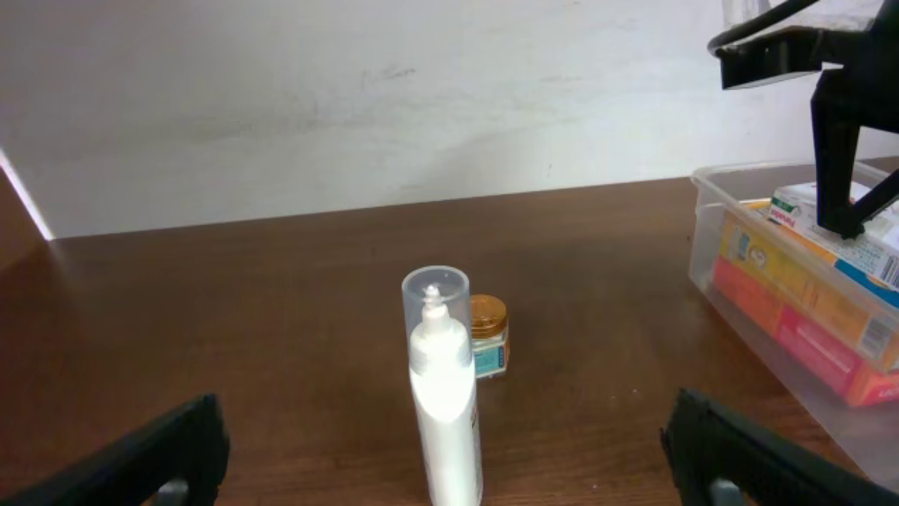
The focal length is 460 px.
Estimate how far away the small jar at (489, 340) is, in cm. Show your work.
Physical span ≈ 5.9 cm
Opposite edges: (488, 296), (491, 376)
Span in the image = √((491 - 488)² + (376 - 296)²) = 80 px
Depth = focal length · physical span / span in the image = 460 · 5.9 / 80 = 33.9 cm
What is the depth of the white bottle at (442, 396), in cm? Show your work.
Physical span ≈ 2.7 cm
Opposite edges: (414, 398), (475, 394)
Span in the image = √((475 - 414)² + (398 - 394)²) = 61 px
Depth = focal length · physical span / span in the image = 460 · 2.7 / 61 = 20.4 cm
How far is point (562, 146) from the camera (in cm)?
60.6
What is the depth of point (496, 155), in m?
0.608
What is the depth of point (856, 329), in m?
0.245
